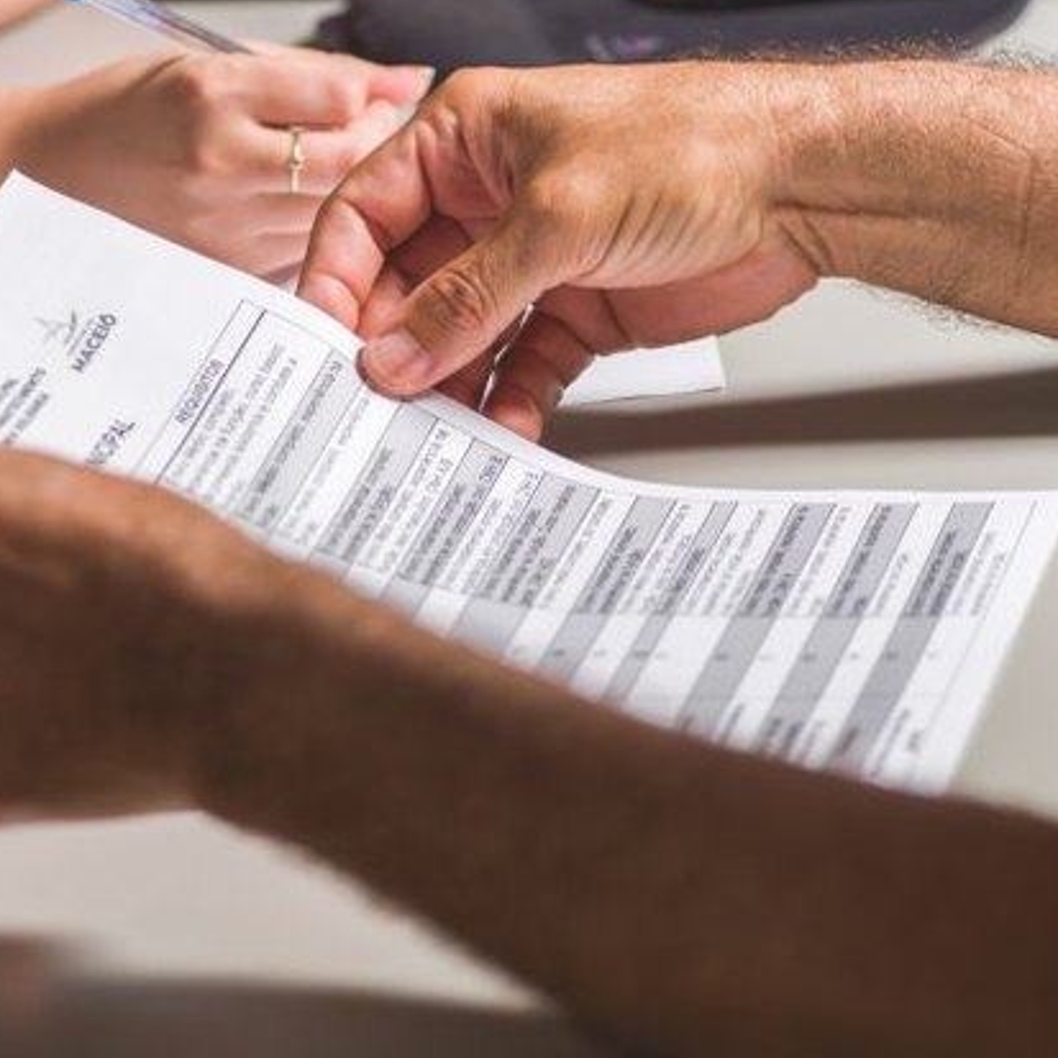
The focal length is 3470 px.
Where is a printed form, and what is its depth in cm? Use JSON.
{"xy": [467, 503], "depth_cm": 81.0}
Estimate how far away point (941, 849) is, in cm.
65.5
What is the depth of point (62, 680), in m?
0.70
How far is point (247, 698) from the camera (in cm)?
68.8
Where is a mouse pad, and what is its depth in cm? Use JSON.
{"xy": [636, 26], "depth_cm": 110.5}
